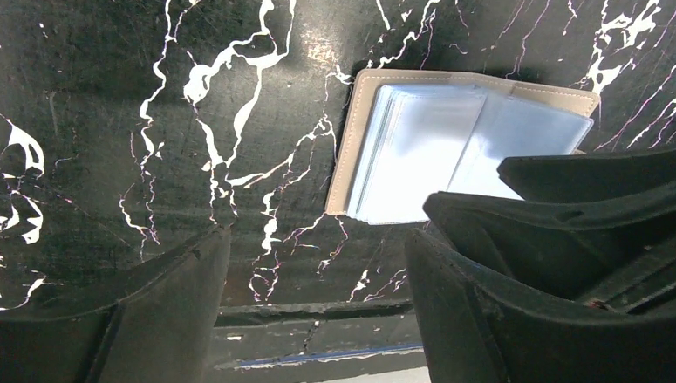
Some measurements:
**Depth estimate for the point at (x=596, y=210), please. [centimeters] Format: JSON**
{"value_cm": 13.0}

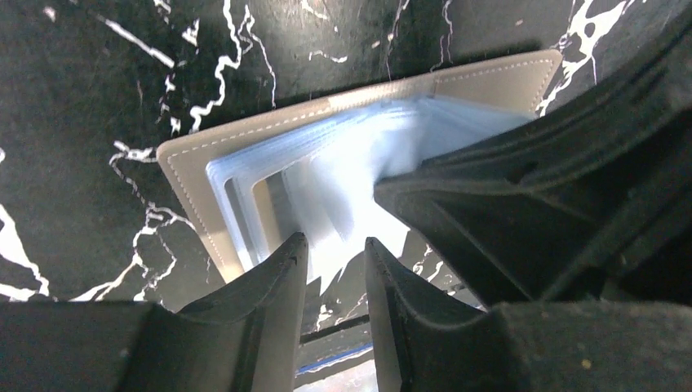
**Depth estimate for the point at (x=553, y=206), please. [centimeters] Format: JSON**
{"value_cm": 9.3}

